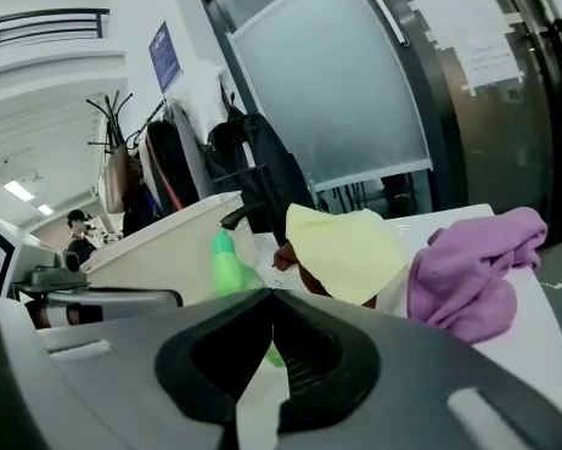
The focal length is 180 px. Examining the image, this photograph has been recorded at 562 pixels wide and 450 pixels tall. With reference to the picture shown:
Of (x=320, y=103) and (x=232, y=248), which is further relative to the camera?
(x=320, y=103)

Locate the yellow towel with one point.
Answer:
(347,253)

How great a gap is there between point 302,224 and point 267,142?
1.335 ft

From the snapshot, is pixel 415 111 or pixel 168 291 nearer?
pixel 168 291

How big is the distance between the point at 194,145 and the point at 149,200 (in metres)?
0.401

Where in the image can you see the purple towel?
(475, 274)

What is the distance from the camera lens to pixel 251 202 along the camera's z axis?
1.055 feet

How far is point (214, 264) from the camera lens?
0.772 ft

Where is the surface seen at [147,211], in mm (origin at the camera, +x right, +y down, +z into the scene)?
(-652, -51, 781)

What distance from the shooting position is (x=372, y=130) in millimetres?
853

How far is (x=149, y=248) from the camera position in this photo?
0.242 meters

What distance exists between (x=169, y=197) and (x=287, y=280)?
2.477ft

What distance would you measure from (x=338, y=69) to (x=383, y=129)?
1.331ft

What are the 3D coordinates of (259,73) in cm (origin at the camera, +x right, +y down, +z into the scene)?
(-13.3, -97.5, 94.7)

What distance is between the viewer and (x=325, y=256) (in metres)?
0.251

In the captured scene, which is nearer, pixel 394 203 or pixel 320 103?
pixel 320 103

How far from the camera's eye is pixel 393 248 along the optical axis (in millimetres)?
212

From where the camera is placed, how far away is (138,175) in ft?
2.709

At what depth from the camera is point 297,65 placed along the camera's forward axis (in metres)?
0.829
